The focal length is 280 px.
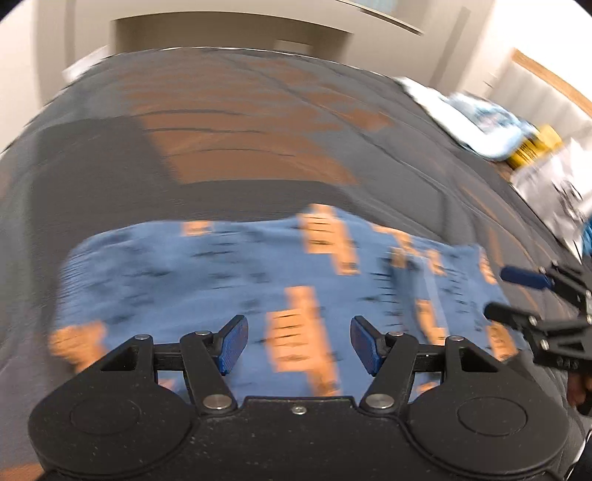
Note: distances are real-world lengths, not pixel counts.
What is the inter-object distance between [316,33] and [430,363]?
2253 millimetres

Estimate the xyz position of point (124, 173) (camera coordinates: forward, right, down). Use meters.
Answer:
(0.297, -0.228, -0.109)

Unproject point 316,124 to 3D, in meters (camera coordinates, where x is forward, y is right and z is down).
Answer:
(0.487, 0.035, -0.254)

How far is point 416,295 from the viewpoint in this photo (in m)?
0.251

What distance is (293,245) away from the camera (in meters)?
0.263

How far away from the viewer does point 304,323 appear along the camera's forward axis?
22.7cm

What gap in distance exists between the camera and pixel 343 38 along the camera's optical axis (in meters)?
1.310

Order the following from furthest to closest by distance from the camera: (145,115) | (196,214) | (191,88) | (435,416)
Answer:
(191,88) → (145,115) → (196,214) → (435,416)

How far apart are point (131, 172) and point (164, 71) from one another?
0.494 m

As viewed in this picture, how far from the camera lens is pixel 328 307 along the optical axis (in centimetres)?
24.1

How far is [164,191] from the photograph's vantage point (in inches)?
11.54

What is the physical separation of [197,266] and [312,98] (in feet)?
1.773

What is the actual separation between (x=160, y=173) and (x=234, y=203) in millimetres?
114

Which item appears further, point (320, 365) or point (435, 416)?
point (320, 365)

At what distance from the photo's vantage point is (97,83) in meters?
0.477

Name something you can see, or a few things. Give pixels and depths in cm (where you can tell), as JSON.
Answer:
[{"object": "white printed bag", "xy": [555, 188]}, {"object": "blue pants", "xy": [229, 281], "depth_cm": 23.1}]

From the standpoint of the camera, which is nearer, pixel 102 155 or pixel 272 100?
pixel 102 155

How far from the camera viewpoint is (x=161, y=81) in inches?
20.03
